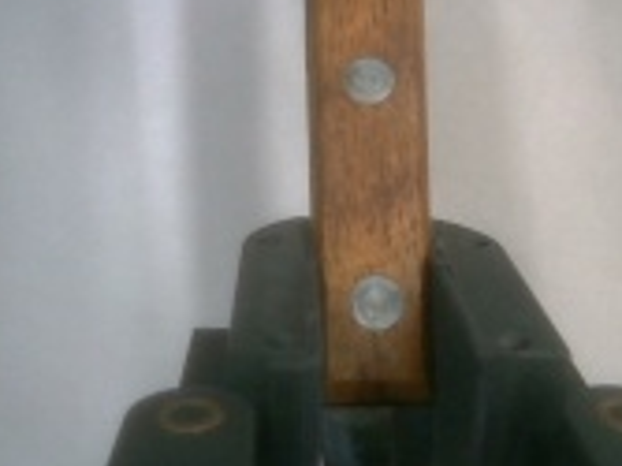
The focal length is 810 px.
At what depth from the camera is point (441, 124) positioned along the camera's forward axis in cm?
15.9

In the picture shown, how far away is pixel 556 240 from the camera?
0.155 metres

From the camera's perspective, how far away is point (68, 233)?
0.483 ft

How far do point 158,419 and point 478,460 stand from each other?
0.028 meters

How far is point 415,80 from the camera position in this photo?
8.2cm

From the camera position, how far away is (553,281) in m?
0.152

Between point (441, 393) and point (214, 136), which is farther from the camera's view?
point (214, 136)

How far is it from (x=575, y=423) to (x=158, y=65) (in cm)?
11.6

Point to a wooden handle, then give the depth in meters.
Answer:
(363, 80), 0.081 meters

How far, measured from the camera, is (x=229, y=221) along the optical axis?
0.493 ft

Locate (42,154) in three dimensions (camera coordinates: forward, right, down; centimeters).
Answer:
(15.1, -5.0, -1.5)

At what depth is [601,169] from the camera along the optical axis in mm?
159

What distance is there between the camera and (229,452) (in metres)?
0.063

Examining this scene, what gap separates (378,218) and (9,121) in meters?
0.098

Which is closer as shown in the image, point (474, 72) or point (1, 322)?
point (1, 322)

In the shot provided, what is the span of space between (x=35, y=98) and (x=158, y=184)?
0.097 feet

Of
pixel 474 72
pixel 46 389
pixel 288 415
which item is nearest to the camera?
pixel 288 415

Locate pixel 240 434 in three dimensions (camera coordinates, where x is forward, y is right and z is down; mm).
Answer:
(65, -6, 16)
